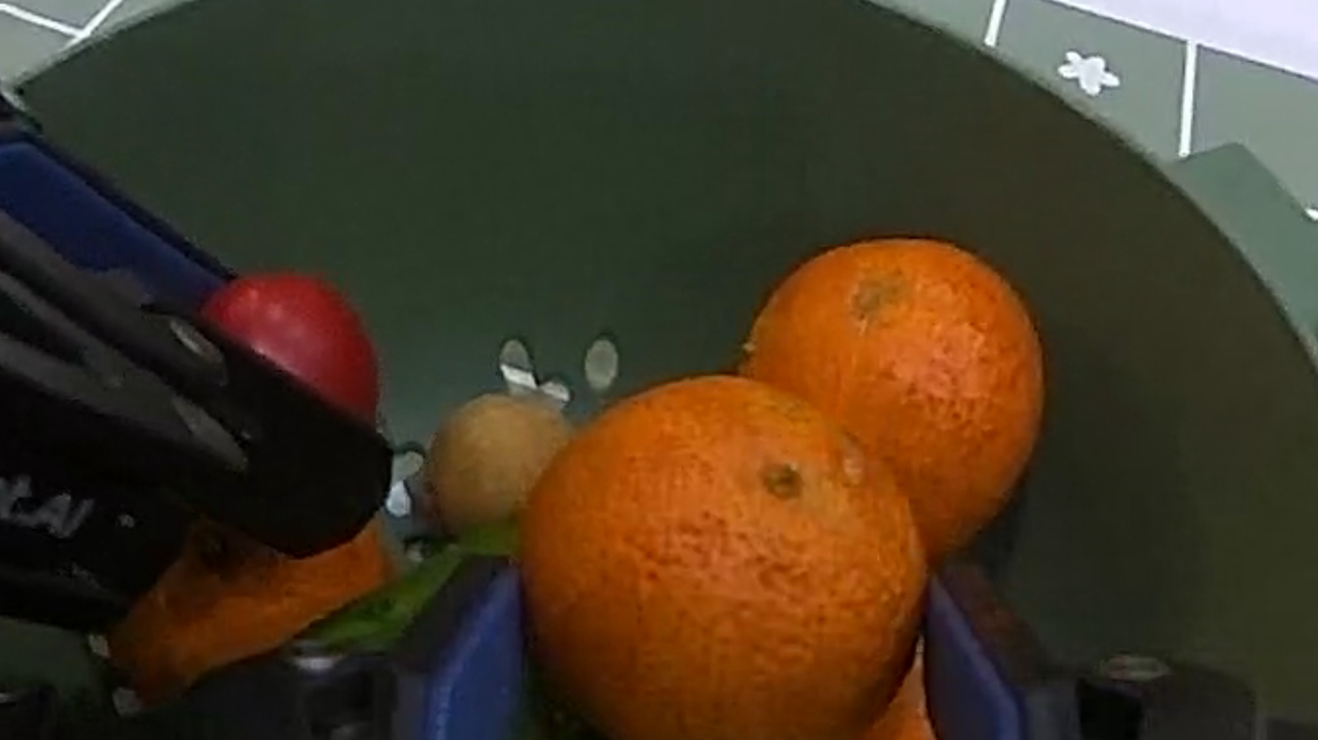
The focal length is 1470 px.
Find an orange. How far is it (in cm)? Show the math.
Pixel: (725, 568)
Edge pixels: (569, 447), (872, 716)
Size in pixels = sqrt((872 - 569)^2 + (716 - 447)^2) = 405 px
Physical size: about 4.1 cm
Depth = focal length * physical size / size in pixels = 1470 * 4.1 / 405 = 14.9 cm
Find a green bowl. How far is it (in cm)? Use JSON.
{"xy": [561, 161], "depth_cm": 22.4}
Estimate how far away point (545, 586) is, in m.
0.143
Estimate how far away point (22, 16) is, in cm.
30.1
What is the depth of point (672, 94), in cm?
21.7
